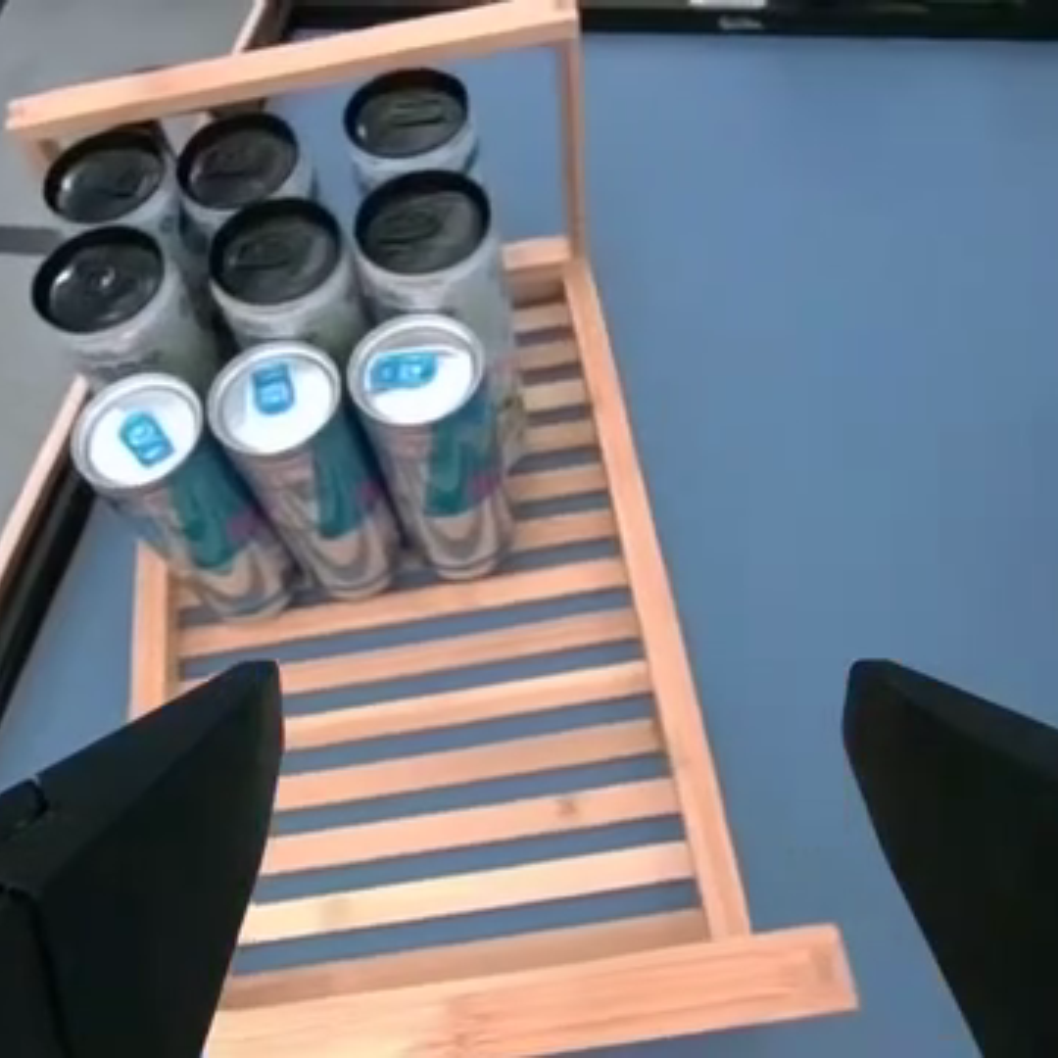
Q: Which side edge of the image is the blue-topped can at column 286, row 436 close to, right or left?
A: left
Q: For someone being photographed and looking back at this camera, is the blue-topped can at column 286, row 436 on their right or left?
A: right
